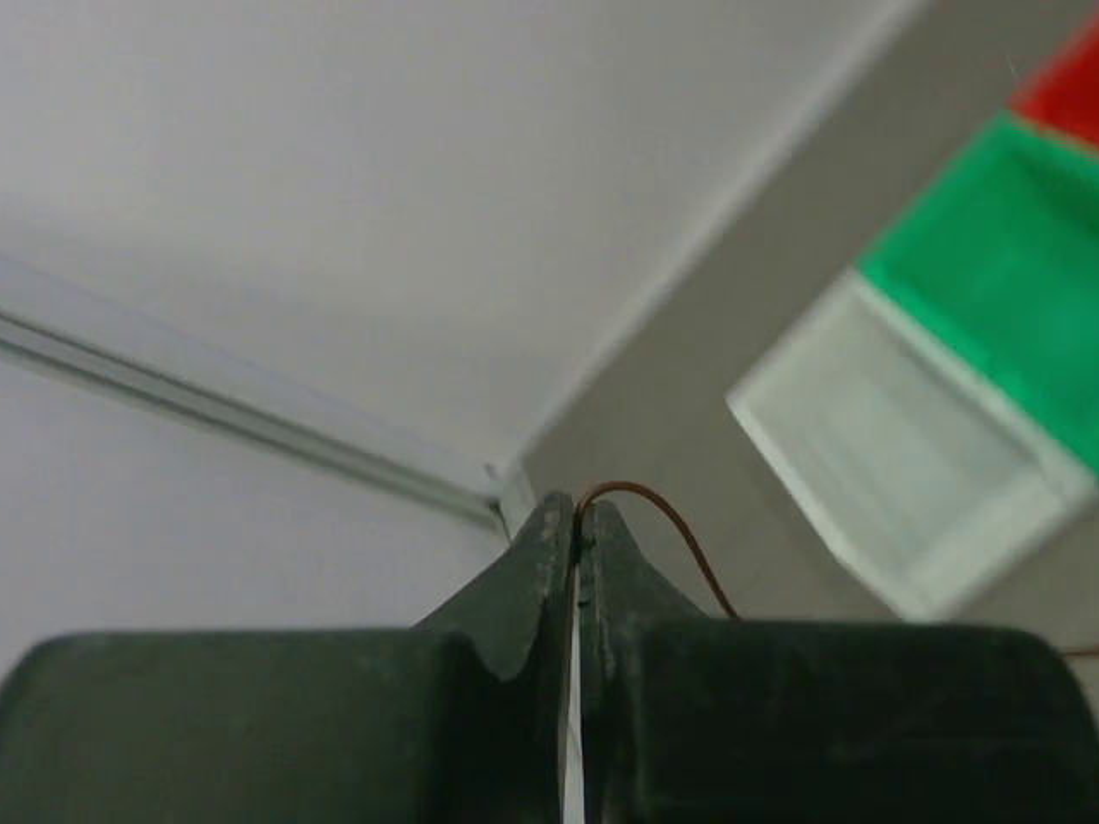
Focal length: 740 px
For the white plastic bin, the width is 0.121 m.
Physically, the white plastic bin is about 0.191 m in length.
